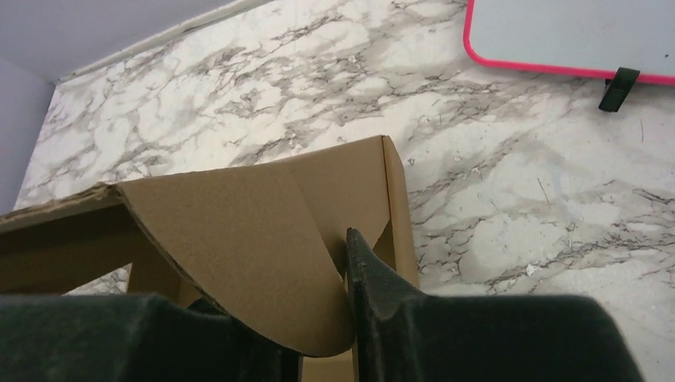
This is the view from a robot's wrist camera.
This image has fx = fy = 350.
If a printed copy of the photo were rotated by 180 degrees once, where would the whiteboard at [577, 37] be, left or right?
left

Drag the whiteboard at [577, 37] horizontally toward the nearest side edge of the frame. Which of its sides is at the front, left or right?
right

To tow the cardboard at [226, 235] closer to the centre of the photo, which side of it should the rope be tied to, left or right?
right

